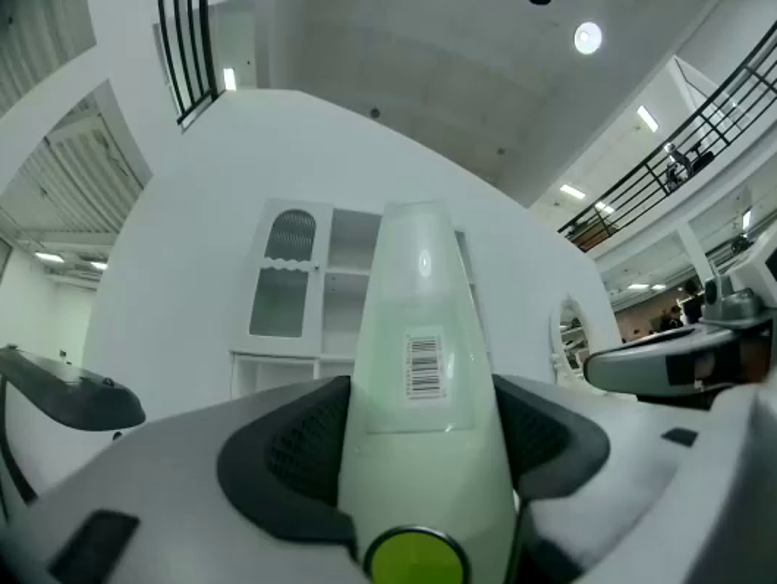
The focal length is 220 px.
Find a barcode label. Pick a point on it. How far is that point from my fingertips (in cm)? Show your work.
Where the fingertips would meet: at (433, 370), depth ≈ 11.0 cm
Barcode label: at (424, 349), depth ≈ 8.6 cm
Forward = object depth − fingertip depth = 8.6 − 11.0 = -2.4 cm
Right of the fingertips ≈ -0.5 cm
Down from the fingertips ≈ -2.0 cm
Total distance = √(forward² + right² + down²) = √((-2.4)² + (-0.5)² + (-2.0)²) = 3.2 cm
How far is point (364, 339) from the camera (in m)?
0.10
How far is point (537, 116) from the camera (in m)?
4.41
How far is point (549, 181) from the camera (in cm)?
476.2
